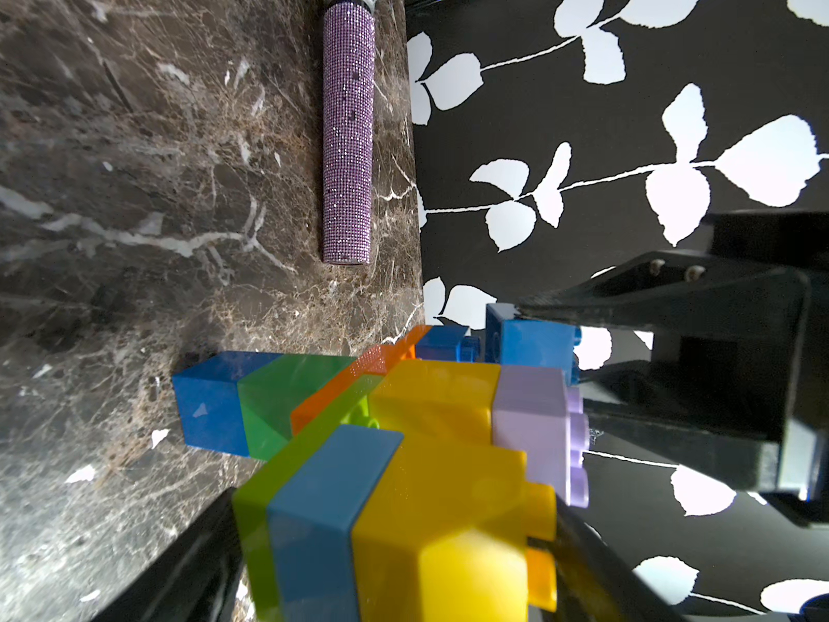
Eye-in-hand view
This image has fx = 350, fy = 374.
Along the gripper's pointing direction, would the glittery purple cylinder @ (349, 24) lie beyond a 600 mm advance?

No

Left or right of the gripper: the glittery purple cylinder @ (349, 24)? Tell me briefly.

Left for the glittery purple cylinder @ (349, 24).

To point the jaws dead-on at the yellow block @ (432, 398), how much should they move horizontally and vertically in the tool frame, in mm? Tell me briefly.

Move 15 mm to the right and 18 mm up.

How much further along its pointing direction must the tool tip go to reach the level of the yellow block @ (432, 398), in mm? Tell me briefly.

17 mm forward.

